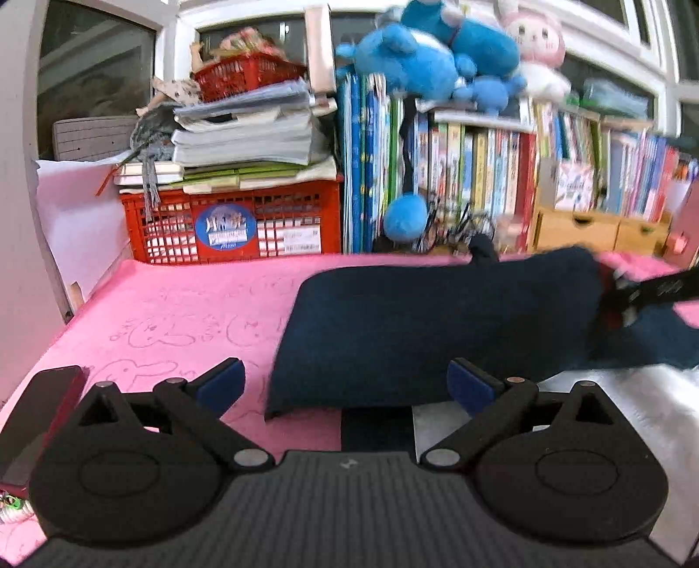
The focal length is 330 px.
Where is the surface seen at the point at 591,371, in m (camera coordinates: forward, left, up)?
(0.234, -0.226, -0.081)

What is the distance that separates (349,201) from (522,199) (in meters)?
0.323

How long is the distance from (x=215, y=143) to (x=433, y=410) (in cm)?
40.1

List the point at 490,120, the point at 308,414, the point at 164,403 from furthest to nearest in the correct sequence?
the point at 490,120 → the point at 308,414 → the point at 164,403

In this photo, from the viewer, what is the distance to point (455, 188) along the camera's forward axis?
1.749 feet

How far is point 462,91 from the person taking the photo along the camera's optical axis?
1.546ft

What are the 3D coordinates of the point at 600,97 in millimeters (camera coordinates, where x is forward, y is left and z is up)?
(494, -587, 435)

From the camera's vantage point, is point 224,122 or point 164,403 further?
point 224,122

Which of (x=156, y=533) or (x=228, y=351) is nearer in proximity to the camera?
(x=156, y=533)

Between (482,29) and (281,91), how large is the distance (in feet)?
1.195

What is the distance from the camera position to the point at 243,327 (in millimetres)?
335

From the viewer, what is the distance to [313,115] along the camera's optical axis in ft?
1.274

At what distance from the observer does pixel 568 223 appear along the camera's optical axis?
0.522 metres

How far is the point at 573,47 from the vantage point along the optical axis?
0.516m

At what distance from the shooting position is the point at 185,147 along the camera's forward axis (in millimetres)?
382

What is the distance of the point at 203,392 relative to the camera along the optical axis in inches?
3.87

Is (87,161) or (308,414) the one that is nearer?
(308,414)

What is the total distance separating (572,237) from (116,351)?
0.754 metres

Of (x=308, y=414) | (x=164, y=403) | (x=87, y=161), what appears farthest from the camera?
(x=87, y=161)

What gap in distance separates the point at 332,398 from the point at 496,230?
46.3 cm

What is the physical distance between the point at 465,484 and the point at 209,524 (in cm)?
4.6

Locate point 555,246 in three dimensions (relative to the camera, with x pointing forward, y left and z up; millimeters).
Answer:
(540, -400, 73)

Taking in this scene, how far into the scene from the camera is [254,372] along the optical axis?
270 mm
